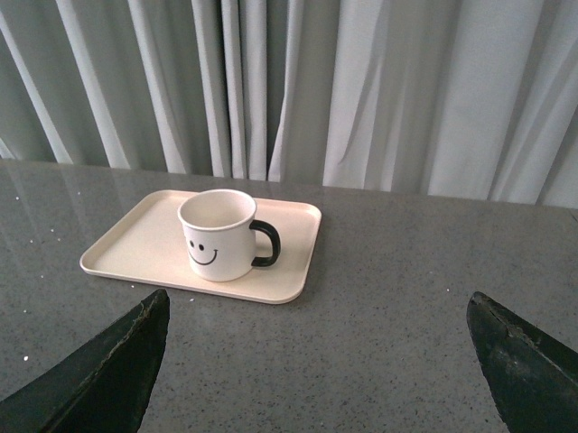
Side offset from my fingertips to the mug at (218, 216)? (Unit: centimetres) No need to be exact.
Answer:
10 left
